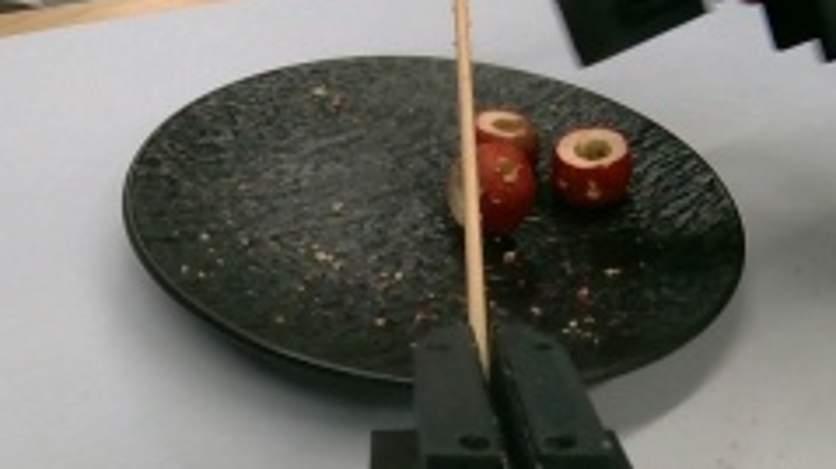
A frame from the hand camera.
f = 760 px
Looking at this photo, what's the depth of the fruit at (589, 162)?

26.6 cm

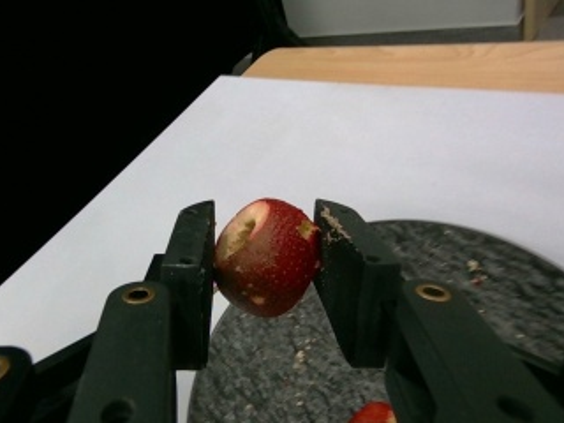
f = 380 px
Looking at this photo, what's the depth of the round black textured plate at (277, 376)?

21.8 cm

